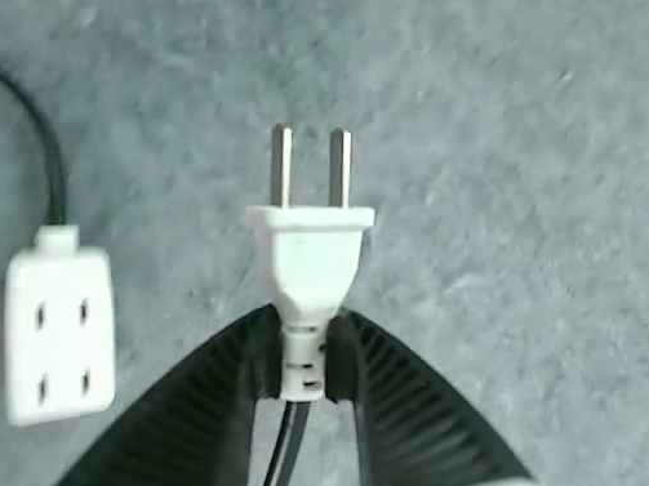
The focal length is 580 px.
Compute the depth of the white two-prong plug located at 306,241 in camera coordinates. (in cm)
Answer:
12.6 centimetres.
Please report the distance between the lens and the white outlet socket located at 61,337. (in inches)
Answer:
7.6 inches.
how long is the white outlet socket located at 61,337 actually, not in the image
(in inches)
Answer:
2.5 inches.
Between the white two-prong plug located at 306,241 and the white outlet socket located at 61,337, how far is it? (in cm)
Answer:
11.6 centimetres.
